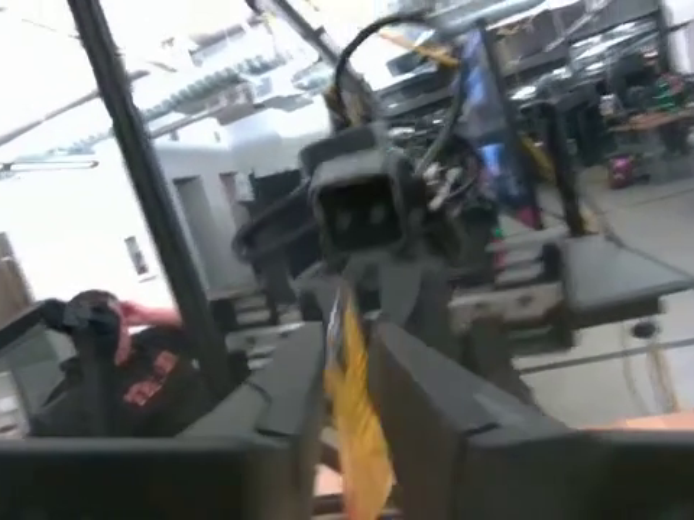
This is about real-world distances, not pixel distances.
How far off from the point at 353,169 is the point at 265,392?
183mm

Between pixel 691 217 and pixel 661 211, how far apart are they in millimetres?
479

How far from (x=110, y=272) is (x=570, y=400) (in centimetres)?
370.1

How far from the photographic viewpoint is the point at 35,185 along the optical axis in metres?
3.800

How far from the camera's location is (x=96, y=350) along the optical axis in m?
0.769

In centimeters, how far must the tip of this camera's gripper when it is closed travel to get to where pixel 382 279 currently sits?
12.0

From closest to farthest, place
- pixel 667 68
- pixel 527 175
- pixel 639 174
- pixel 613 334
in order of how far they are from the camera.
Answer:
pixel 527 175
pixel 613 334
pixel 667 68
pixel 639 174

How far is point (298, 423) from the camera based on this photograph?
2.43 inches

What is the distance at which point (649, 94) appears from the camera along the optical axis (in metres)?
5.120

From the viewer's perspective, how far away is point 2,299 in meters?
3.563

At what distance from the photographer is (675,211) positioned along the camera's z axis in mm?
4716

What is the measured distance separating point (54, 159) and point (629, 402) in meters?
4.451

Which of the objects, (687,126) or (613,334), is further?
(687,126)

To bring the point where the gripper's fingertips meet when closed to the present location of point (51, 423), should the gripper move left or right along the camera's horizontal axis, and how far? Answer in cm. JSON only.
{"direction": "left", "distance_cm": 92.4}

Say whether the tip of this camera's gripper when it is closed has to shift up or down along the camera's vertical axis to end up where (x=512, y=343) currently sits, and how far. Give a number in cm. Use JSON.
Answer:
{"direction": "down", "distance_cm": 2.3}

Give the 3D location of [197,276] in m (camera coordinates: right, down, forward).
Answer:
(-0.200, 0.022, 0.610)

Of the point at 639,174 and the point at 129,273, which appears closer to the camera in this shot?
the point at 129,273

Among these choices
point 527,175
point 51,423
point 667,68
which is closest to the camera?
point 527,175

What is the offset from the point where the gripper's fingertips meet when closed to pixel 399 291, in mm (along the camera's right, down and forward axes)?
(23, -5, 109)

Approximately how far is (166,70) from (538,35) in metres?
3.777

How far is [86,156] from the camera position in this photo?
157.56 inches

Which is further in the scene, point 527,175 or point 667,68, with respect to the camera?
point 667,68

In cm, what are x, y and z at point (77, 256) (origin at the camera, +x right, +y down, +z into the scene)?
(-238.6, -3.2, 393.4)

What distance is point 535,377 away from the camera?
102.35 inches

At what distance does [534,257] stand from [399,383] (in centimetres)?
16.5

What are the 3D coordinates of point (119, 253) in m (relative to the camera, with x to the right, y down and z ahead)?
(-2.093, -0.059, 4.124)

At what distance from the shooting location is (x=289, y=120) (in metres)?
4.787
